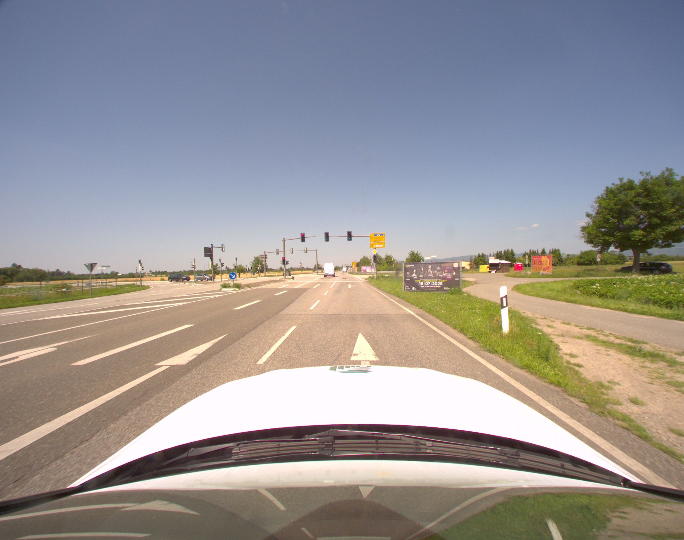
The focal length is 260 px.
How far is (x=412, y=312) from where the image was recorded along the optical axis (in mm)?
8942

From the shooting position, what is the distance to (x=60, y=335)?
6343mm

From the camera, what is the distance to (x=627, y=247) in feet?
98.7

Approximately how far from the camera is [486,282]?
2723 centimetres

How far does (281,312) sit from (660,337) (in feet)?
32.6

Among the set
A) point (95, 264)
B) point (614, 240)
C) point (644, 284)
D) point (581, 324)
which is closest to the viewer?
point (581, 324)

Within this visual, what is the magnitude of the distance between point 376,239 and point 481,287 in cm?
1688

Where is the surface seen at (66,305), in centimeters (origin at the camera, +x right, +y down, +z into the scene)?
(-1496, 195, 1364)

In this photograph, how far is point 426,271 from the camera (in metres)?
15.7

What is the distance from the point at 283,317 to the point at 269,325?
1246 millimetres

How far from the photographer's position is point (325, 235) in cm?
3688

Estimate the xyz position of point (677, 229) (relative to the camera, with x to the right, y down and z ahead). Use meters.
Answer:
(35.01, -4.04, 27.09)

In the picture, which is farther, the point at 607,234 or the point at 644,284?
the point at 607,234

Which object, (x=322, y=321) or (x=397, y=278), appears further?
(x=397, y=278)

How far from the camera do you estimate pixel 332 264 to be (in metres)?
46.7

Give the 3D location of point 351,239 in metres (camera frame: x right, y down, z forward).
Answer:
(0.67, -4.09, 36.33)

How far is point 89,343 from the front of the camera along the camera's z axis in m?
5.51

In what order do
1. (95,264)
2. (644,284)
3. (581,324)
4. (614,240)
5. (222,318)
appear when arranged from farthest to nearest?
(614,240) > (95,264) > (644,284) > (222,318) > (581,324)

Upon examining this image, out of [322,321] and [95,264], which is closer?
[322,321]

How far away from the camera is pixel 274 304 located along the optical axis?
1158cm

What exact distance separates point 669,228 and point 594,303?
29.0m

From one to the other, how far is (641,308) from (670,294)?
2778mm

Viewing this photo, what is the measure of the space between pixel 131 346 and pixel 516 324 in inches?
339
